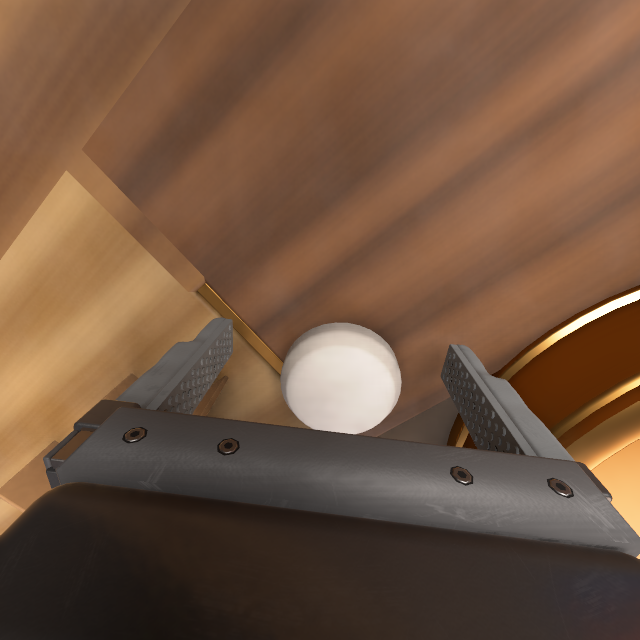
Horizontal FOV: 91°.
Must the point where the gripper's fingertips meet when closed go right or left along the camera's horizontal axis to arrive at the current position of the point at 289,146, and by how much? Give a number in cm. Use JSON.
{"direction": "left", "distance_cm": 2.3}

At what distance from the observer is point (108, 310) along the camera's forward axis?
18.3 cm

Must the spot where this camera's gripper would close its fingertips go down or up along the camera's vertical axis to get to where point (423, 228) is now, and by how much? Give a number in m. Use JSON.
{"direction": "up", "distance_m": 0.059}

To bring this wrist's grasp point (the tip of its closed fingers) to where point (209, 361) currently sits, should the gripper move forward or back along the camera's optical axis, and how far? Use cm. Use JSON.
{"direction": "back", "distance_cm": 2.9}

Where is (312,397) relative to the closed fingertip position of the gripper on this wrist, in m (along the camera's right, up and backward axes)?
(-0.014, -0.028, -0.009)

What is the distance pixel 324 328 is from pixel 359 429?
6.2 centimetres

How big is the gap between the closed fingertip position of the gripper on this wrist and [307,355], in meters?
0.016

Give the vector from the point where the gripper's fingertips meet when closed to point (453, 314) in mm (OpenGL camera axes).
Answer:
(63, 18, -6)

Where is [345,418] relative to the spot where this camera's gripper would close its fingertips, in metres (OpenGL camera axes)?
(0.005, -0.041, -0.013)

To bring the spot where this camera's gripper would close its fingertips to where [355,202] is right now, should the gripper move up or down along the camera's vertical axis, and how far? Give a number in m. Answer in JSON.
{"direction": "up", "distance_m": 0.071}

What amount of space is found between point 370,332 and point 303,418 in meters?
0.063

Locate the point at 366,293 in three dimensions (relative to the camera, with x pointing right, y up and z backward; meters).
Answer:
(0.025, 0.014, -0.168)

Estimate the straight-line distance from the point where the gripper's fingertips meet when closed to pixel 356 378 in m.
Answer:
0.019

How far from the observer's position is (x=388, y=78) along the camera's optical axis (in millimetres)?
130

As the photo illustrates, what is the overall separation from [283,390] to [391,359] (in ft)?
0.208

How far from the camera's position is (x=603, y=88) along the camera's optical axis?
0.126 metres

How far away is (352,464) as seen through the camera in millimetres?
66

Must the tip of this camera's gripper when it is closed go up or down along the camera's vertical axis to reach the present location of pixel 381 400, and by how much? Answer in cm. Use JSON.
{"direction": "down", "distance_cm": 2.9}

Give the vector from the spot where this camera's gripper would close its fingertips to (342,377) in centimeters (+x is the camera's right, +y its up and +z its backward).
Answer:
(0.3, -1.6, -0.2)

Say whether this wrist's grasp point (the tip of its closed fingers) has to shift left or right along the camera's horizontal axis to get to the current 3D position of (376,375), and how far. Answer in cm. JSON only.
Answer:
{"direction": "right", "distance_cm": 2.0}
